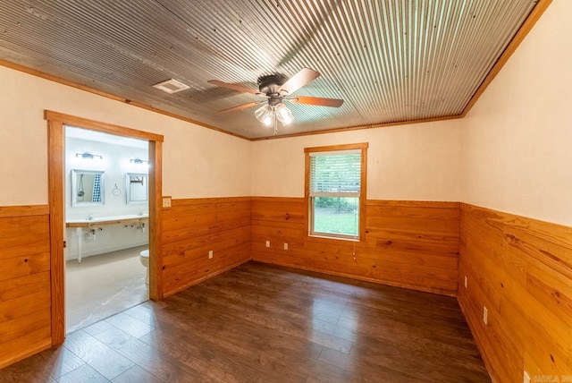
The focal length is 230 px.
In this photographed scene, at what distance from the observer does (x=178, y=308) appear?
2.70m

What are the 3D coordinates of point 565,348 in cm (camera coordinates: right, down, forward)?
(121, 68, 98)

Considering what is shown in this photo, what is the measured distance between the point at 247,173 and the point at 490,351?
394 centimetres

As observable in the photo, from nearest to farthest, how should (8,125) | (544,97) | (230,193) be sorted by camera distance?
(544,97), (8,125), (230,193)

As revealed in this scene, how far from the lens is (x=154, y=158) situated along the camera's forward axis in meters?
2.86

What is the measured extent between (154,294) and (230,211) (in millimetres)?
1639

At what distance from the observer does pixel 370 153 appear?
356 cm

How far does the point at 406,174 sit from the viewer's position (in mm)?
3328

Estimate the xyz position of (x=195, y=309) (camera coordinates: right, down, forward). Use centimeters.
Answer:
(-107, 139, 269)

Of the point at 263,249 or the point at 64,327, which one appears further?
the point at 263,249

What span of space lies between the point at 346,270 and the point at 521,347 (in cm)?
244

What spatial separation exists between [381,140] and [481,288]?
87.4 inches

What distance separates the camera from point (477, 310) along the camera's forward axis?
2.13m

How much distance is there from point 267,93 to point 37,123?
77.8 inches

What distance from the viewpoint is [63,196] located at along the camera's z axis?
6.89 ft

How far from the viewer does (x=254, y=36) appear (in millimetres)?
1479

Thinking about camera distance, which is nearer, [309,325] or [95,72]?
[95,72]

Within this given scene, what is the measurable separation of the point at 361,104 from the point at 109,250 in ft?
19.1

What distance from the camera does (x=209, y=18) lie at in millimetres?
1334

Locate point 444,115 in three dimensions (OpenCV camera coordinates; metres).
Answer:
(2.13, -1.01, 3.05)

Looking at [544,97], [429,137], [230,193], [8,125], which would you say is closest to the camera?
[544,97]

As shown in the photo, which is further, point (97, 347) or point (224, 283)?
point (224, 283)

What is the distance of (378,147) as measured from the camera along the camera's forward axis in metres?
3.50
